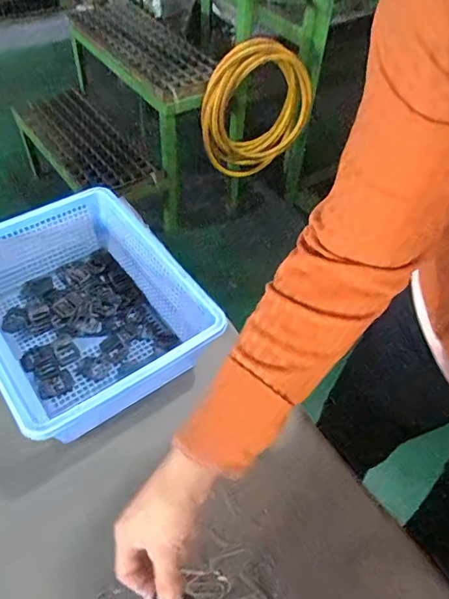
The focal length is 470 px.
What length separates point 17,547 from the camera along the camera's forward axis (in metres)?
0.47

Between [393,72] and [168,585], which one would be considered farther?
[168,585]

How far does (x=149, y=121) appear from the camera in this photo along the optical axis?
1.82 meters

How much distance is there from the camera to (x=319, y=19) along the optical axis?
1.41 metres

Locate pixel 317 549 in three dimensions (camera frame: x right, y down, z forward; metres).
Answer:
(0.097, 0.261, 0.488)

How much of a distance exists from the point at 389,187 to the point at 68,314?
0.47m

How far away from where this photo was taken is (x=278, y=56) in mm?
1368

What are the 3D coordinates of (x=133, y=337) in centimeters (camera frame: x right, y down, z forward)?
(-12.3, 5.1, 63.2)

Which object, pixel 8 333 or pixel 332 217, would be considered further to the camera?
pixel 8 333

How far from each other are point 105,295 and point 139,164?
0.92 meters

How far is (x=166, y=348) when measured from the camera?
2.056 ft

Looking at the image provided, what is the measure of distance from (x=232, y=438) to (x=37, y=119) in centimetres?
157.3

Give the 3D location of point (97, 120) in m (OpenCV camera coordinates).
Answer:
(-0.470, -0.661, 1.732)

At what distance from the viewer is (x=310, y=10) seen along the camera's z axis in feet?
4.60

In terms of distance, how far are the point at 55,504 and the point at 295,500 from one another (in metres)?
0.26

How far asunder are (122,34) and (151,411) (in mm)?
1398

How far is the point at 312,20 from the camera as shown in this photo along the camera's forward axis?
4.694ft

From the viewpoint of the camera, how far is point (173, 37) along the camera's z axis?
5.034 ft

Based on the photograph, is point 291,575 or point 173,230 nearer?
point 291,575

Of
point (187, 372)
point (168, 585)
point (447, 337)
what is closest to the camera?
point (168, 585)

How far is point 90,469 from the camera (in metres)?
0.52

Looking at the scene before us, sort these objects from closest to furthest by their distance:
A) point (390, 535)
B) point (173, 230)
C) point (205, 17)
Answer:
point (390, 535)
point (173, 230)
point (205, 17)

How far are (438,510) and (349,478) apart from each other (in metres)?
0.19
